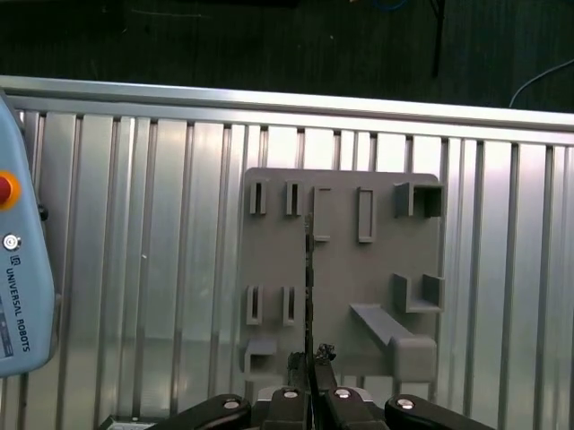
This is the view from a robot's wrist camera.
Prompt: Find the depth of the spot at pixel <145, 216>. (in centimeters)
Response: It's roughly 37.7 centimeters from the lens.

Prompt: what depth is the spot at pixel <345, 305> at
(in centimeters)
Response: It's about 37.5 centimeters away.

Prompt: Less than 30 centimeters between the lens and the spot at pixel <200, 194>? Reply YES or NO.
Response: NO.

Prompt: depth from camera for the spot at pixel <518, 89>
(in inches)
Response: 47.8 inches.

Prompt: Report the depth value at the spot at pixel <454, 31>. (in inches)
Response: Depth: 47.7 inches.

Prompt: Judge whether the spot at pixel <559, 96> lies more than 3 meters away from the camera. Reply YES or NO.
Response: NO.

